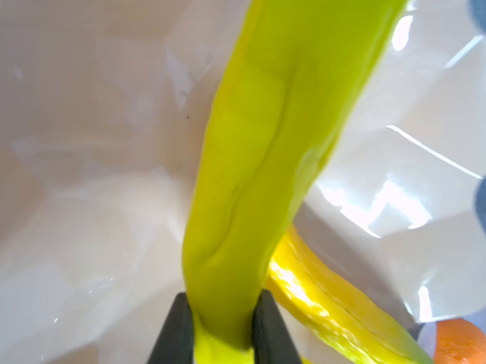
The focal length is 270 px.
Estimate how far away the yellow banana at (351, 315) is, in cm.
13.9
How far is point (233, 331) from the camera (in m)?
0.088
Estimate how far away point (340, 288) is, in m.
0.139
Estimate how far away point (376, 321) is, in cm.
14.0
